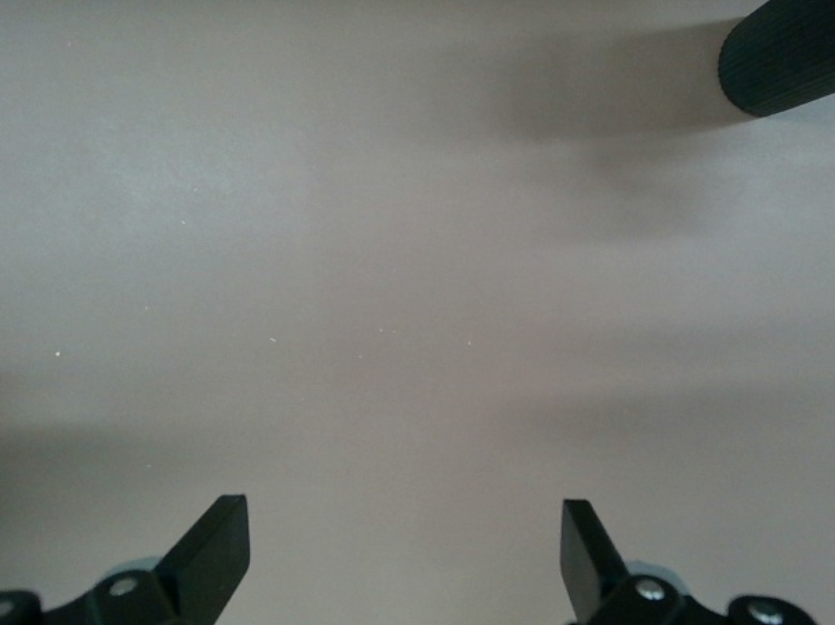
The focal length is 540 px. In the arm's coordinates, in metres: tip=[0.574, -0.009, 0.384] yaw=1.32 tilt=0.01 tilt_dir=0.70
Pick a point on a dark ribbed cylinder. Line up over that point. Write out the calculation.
Dark ribbed cylinder: pixel (810, 43)
Going straight down, the gripper lands at: (427, 330)
Offset right in the picture: about 0.289 m
Offset up in the picture: about 0.229 m
Picture right, in the arm's axes = (cos(yaw), sin(yaw)) = (cos(1.32), sin(1.32)) = (0.248, 0.969)
Picture up, in the arm's axes = (-sin(yaw), cos(yaw)) = (-0.969, 0.248)
Move = offset right * picture right + offset up * picture up = 0.289 * (0.248, 0.969) + 0.229 * (-0.969, 0.248) = (-0.150, 0.337) m
New position = tip + move = (0.574, -0.009) + (-0.150, 0.337) = (0.424, 0.328) m
Length of the move = sqrt((-0.150)^2 + 0.337^2) = 0.369 m
Lined up already (within 0.02 m)? 0.369 >= 0.02, so no
